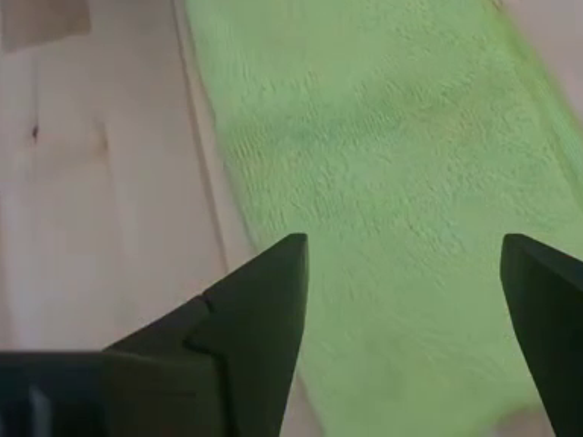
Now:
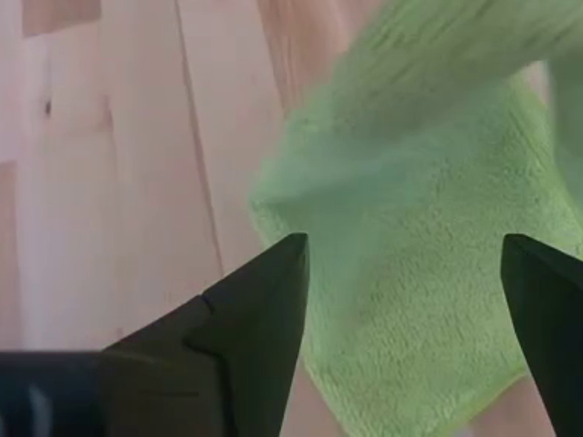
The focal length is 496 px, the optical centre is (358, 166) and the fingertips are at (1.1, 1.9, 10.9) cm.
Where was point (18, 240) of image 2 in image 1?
[6, 280]
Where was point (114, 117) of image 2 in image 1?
[110, 140]
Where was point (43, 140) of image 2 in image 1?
[30, 168]
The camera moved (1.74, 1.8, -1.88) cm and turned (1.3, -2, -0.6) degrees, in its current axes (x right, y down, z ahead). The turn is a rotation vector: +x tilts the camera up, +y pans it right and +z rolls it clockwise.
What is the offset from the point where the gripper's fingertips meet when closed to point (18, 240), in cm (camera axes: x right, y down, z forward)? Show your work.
Same point in image 1: (6, 280)
Lens distortion: small
Corrected for the turn = (6, 280) rotated by (-1.3, 2, 0.6) degrees = (28, 286)
Shift in y = 286 - 240 = 46 px
Pixels from centre = 286 - 166 = 120 px
Depth = (focal length * move down - pixels from centre * move ahead) / shift = (496 * 1.8 - 120 * (-1.88)) / 46 = (892.8 - (-225.6)) / 46 = 1118.4 / 46 = 24.3 cm
Right of the camera ~ -16.9 cm
Down from the camera ~ 3.7 cm
From the fingertips = (right, down, depth) - fingertips = (-16.9, 3.7, 24.3) - (1.1, 1.9, 10.9) = (-18.0, 1.8, 13.4) cm
Between the fingers? no
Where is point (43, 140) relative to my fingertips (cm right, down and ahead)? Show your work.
Same point in image 1: (30, 168)
Lens distortion: small
Corrected for the turn = (30, 168) rotated by (-1.3, 2, 0.6) degrees = (54, 176)
Shift in y = 176 - 140 = 36 px
Pixels from centre = 176 - 166 = 10 px
Depth = (focal length * move down - pixels from centre * move ahead) / shift = (496 * 1.8 - 10 * (-1.88)) / 36 = (892.8 - (-18.8)) / 36 = 911.6 / 36 = 25.3 cm
Right of the camera ~ -16.3 cm
Down from the camera ~ -1.4 cm
From the fingertips = (right, down, depth) - fingertips = (-16.3, -1.4, 25.3) - (1.1, 1.9, 10.9) = (-17.4, -3.3, 14.4) cm
Between the fingers? no
